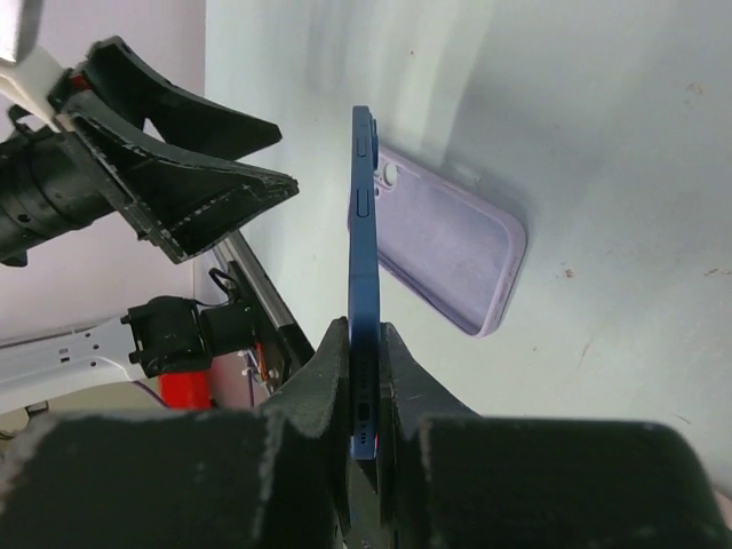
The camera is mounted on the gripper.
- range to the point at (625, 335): 19.4 cm
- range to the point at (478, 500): 3.0 cm
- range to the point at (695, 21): 15.6 cm
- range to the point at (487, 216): 24.6 cm
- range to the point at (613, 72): 18.1 cm
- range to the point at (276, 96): 44.3 cm
